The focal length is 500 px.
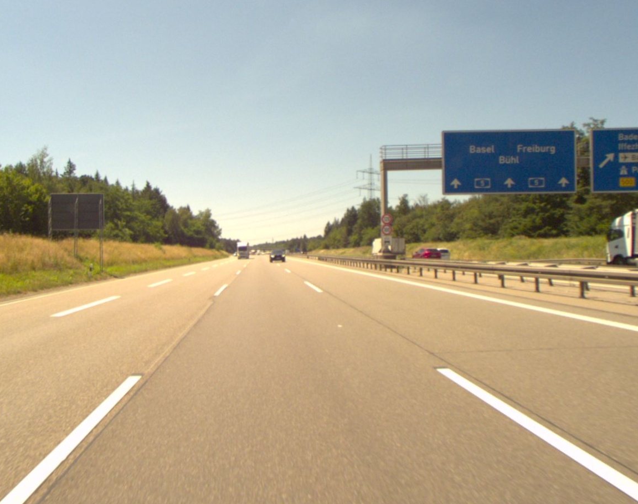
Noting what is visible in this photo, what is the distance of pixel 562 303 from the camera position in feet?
46.4

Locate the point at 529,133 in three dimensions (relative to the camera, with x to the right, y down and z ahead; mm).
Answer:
(14146, -8234, 38241)

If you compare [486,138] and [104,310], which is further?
[486,138]

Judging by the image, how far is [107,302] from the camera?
1720cm

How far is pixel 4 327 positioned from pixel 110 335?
3671mm

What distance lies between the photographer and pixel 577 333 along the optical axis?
959cm

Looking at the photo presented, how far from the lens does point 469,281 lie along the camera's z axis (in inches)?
905

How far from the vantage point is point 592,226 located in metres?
77.5

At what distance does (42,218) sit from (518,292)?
58481 mm

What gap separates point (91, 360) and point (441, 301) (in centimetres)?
1030

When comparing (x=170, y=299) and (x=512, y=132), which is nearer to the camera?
(x=170, y=299)

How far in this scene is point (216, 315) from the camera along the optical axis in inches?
508

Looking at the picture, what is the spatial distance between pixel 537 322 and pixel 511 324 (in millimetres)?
646

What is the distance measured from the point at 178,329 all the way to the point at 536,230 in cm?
8248

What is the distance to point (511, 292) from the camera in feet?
57.1

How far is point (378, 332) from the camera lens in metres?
9.88

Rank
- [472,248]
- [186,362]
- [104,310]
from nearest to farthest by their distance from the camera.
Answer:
1. [186,362]
2. [104,310]
3. [472,248]

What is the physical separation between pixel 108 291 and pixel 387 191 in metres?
21.6

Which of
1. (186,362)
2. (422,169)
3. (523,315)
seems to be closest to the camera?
(186,362)

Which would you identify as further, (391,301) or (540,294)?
(540,294)

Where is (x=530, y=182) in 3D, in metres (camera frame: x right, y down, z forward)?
(14.24, -4.79, 38.18)

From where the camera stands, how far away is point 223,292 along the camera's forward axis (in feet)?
64.5

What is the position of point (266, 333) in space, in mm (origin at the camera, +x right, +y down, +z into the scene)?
(-1123, 1615, 9940)
